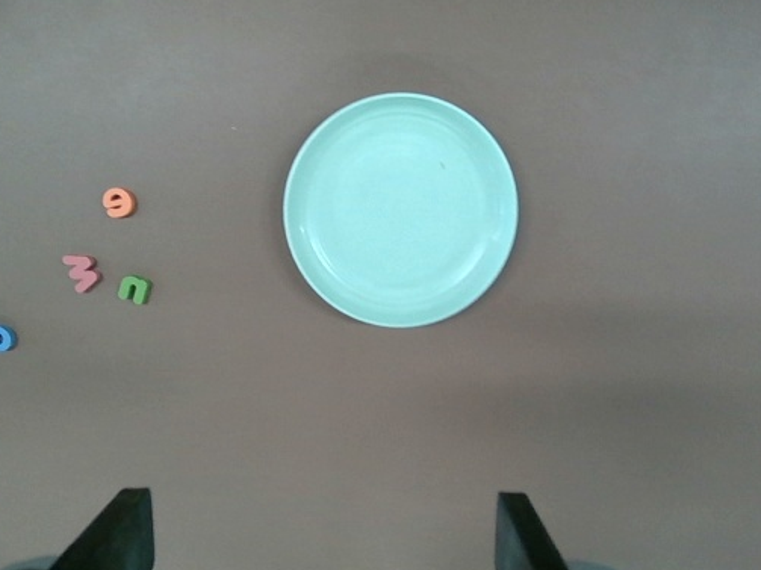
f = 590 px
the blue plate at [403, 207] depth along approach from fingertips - 36.7 cm
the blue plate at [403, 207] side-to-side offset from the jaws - Right: 4.5 cm
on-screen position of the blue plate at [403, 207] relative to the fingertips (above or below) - Above
